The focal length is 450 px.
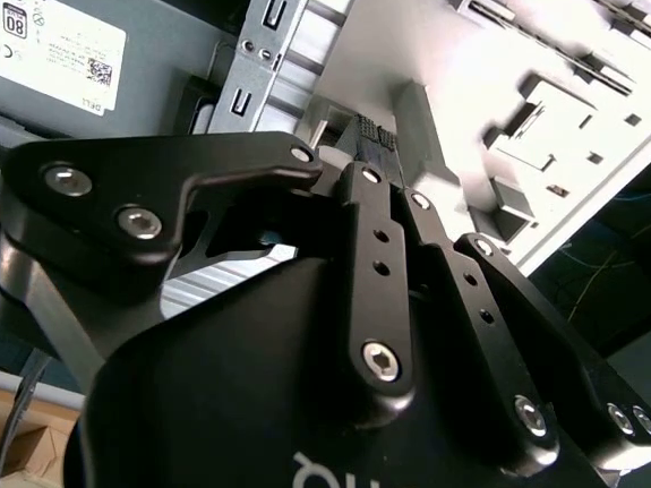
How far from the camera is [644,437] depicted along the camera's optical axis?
8.8 centimetres

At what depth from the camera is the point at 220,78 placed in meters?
0.189

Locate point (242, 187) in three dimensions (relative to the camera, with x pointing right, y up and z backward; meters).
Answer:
(-0.019, 0.013, -0.104)

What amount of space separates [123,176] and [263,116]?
11.85 inches

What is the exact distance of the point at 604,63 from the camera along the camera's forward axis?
0.308 metres

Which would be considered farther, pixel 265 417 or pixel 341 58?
pixel 341 58

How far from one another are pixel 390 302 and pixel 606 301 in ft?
6.010

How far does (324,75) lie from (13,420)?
60.9 cm

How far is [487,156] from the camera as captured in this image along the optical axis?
1.226 feet

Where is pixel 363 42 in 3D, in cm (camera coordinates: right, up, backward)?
(2.8, 14.6, -32.1)

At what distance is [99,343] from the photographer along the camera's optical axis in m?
0.068

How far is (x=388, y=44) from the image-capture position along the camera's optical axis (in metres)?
0.321

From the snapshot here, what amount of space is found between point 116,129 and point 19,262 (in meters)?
0.150

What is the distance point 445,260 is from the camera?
0.107 m

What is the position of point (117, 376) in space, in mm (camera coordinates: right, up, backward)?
(-27, -17, -59)

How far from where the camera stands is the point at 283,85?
351 millimetres

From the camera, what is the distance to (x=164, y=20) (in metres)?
0.176

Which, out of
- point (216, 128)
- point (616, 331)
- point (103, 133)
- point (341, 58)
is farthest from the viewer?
point (616, 331)

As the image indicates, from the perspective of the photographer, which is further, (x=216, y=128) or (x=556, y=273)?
(x=556, y=273)

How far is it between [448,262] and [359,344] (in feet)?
0.147

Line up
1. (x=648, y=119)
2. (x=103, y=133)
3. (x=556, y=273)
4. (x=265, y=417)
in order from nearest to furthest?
(x=265, y=417) → (x=103, y=133) → (x=648, y=119) → (x=556, y=273)

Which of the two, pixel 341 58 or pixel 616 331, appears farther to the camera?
pixel 616 331
